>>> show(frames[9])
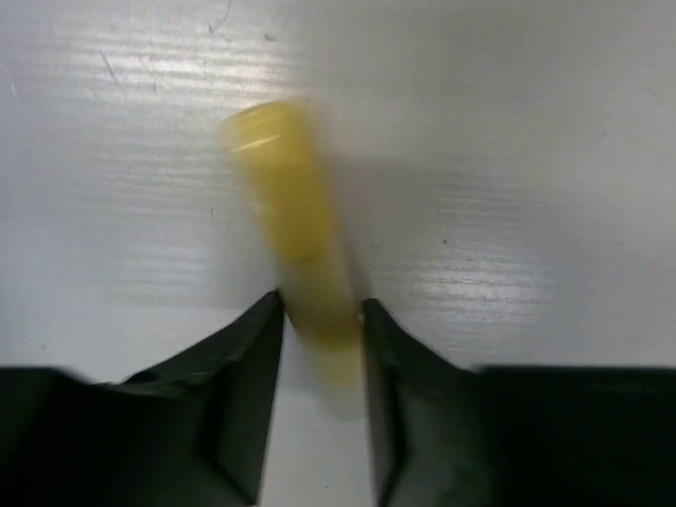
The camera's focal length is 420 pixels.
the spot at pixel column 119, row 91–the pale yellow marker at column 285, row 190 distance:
2.2 inches
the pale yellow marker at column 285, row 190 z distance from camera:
5.0 inches
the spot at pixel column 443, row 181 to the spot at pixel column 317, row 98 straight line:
1.9 inches
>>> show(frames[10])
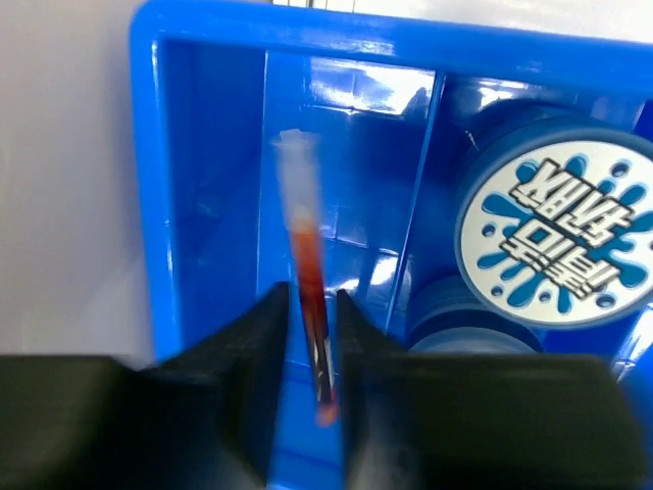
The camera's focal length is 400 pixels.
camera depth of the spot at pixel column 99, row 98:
6.2 inches
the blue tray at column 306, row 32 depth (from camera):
4.1 inches
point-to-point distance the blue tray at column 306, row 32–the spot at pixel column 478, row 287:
3.6 inches
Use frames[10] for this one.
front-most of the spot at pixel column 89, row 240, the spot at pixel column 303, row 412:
The spot at pixel column 89, row 240
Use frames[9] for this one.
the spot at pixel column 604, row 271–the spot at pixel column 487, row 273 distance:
1.7 inches
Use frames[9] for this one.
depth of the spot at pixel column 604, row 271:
5.9 inches
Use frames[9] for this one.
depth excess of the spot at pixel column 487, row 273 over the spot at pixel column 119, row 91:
1.1 inches
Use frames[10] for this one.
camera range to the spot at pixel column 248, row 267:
8.8 inches
